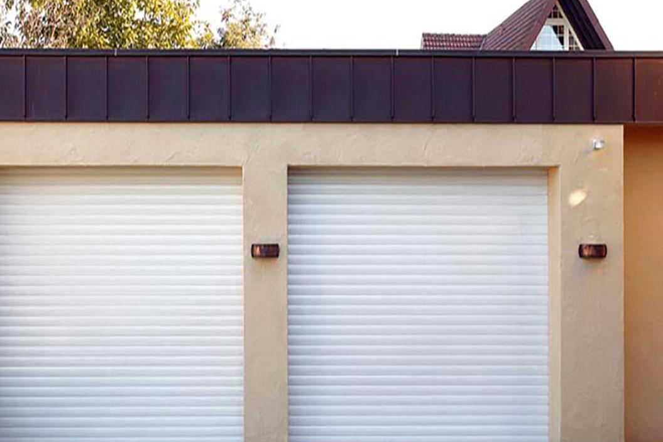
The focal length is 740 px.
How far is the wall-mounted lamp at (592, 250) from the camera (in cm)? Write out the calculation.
Edge pixels: (578, 251), (607, 251)
Actual size ~ 27.7 cm
Size in pixels = 607 - 578 = 29 px
Distance from the camera = focal length * actual size / size in pixels = 740 * 27.7 / 29 = 706.8 cm
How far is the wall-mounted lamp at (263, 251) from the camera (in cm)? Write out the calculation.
Edge pixels: (250, 251), (280, 251)
Actual size ~ 28.1 cm
Size in pixels = 280 - 250 = 30 px
Distance from the camera = focal length * actual size / size in pixels = 740 * 28.1 / 30 = 693.1 cm
